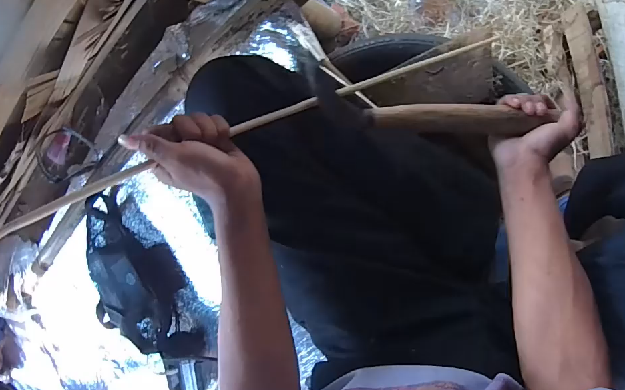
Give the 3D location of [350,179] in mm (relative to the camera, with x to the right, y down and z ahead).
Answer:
(40, -17, 425)

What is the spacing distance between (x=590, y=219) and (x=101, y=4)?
27.53 inches

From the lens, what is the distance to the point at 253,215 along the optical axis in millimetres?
374

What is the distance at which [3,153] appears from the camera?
20.79 inches

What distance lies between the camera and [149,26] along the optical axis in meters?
0.615

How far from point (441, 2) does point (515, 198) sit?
68.4 centimetres

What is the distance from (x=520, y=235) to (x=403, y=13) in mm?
734

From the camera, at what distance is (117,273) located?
0.637 m

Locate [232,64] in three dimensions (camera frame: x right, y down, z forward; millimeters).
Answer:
(-87, -141, 423)

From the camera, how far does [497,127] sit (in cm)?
39.5

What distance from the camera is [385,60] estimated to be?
2.172 ft

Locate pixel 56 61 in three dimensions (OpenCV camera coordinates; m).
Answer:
(-0.369, -0.198, 0.486)

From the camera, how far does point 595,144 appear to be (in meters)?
0.667

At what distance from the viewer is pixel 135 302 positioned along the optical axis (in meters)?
0.627

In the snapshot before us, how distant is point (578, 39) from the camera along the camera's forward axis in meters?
0.653

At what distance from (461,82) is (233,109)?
1.225ft
